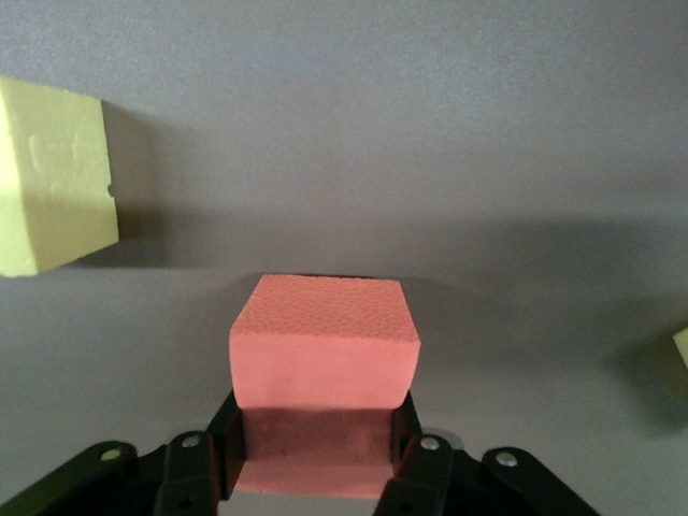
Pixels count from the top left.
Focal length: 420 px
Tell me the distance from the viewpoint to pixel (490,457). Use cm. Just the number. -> 10.8
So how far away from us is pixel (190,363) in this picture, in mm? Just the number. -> 210
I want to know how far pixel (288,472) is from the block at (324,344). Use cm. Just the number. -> 5.0
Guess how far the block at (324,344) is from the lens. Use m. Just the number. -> 0.128
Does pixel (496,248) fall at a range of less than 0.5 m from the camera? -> yep
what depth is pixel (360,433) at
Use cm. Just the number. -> 13.8
